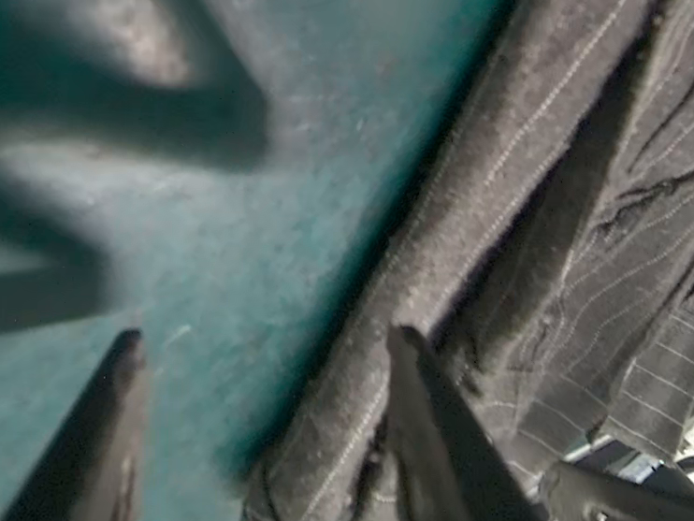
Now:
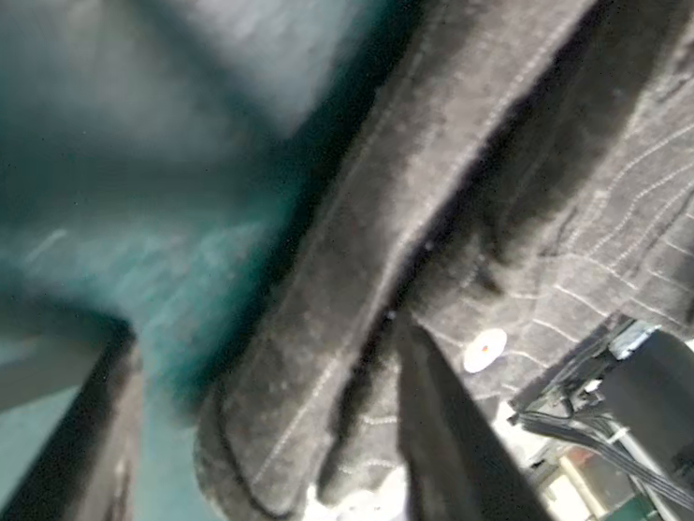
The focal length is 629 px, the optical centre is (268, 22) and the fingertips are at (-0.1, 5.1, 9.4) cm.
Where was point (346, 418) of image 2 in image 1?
[362, 493]
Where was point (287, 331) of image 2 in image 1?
[322, 411]
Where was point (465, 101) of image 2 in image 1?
[448, 252]
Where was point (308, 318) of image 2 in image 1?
[338, 401]
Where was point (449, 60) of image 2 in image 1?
[435, 226]
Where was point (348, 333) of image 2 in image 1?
[367, 414]
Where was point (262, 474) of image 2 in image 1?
out of view
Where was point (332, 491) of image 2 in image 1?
out of view
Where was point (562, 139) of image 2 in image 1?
[520, 279]
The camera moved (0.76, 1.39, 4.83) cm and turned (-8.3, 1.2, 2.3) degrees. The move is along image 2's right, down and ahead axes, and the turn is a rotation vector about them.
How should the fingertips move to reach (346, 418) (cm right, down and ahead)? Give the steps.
Match in image 1: (362, 493)
Lens distortion: small, but non-square pixels can throw off triangulation
Depth ≈ 11.0 cm
Right of the camera ≈ 1.4 cm
Down from the camera ≈ 6.5 cm
From the fingertips = (right, down, depth) - fingertips = (1.4, 6.5, 11.0) - (-0.1, 5.1, 9.4) = (1.5, 1.4, 1.6) cm
Would the fingertips close on that exact spot? no
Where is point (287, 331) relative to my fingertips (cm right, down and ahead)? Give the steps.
Match in image 1: (322, 411)
Lens distortion: small, but non-square pixels can throw off triangulation
Depth ≈ 9.5 cm
Right of the camera ≈ 0.3 cm
Down from the camera ≈ 4.4 cm
From the fingertips = (right, down, depth) - fingertips = (0.3, 4.4, 9.5) - (-0.1, 5.1, 9.4) = (0.4, -0.7, 0.1) cm
Would the fingertips close on that exact spot? yes
